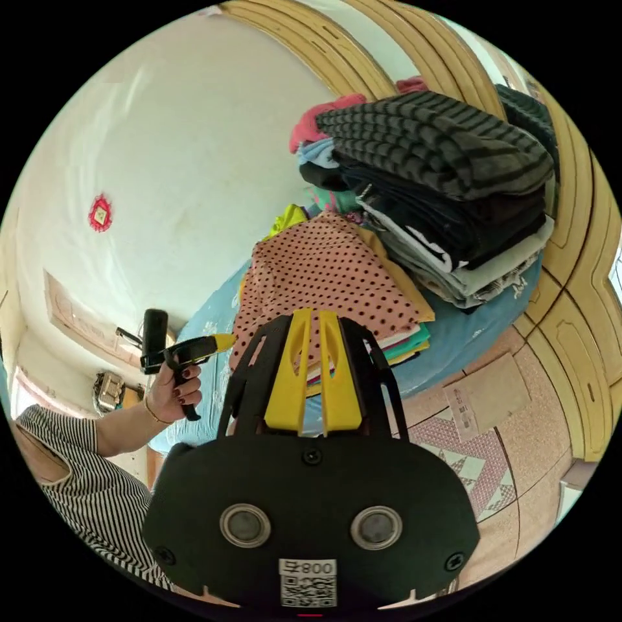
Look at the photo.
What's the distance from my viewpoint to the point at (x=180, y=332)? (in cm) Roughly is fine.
168
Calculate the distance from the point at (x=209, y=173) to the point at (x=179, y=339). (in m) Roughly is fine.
1.59
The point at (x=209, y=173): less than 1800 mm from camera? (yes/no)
Yes
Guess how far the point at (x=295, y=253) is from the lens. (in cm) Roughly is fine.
51
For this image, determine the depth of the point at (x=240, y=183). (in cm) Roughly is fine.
99
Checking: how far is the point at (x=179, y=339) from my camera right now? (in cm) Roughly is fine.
161
